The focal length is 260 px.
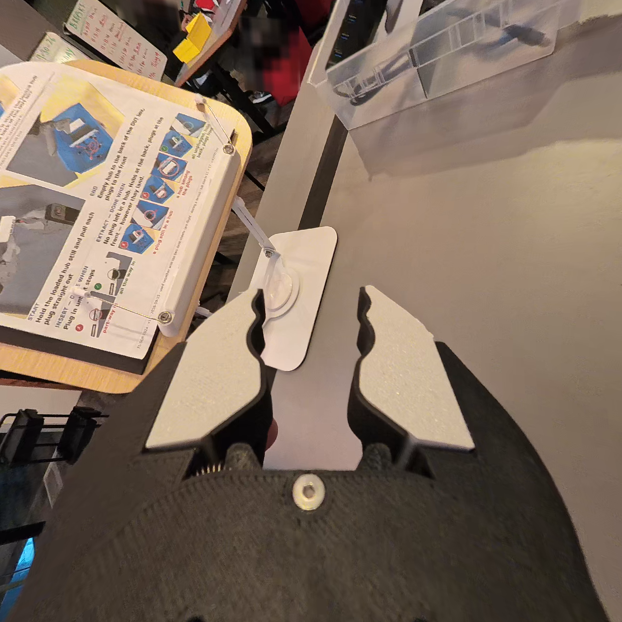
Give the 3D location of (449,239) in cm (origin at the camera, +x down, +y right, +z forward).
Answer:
(-7.9, 15.4, 28.9)

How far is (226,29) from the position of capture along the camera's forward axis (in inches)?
63.56

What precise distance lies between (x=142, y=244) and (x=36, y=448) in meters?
4.378

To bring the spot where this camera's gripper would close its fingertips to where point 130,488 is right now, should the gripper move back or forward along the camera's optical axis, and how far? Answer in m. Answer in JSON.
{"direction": "back", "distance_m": 0.090}

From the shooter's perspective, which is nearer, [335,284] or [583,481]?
[583,481]

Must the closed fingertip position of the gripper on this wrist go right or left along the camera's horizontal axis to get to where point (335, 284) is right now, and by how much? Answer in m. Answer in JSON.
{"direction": "right", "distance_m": 0.034}

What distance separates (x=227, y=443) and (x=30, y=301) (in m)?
0.295

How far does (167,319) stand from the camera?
0.784 ft

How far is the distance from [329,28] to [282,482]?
0.584 metres

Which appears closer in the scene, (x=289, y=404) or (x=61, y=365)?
(x=61, y=365)

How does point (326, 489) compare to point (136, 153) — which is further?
point (136, 153)

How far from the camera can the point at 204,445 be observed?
61 mm

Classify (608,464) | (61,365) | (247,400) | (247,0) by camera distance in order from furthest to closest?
(247,0), (61,365), (608,464), (247,400)

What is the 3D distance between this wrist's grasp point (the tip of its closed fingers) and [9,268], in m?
0.297

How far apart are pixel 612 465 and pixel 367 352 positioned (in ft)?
0.726

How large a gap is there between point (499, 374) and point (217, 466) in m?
0.246

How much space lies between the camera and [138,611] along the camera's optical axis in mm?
37

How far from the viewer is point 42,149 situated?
0.870 feet

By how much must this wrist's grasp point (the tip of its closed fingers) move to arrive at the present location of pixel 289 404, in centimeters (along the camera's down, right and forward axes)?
(13.4, -2.8, 20.2)

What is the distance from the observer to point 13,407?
2693 mm

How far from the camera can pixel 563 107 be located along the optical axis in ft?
0.865

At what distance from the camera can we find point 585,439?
185 mm

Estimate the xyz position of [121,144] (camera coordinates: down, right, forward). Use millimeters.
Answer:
(-176, -200, 276)

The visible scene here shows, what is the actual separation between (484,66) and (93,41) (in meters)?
1.534

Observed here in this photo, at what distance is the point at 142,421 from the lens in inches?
2.57

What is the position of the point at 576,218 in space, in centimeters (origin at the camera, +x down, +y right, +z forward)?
(-8.1, 23.3, 22.9)

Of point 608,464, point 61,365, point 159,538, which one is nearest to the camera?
point 159,538
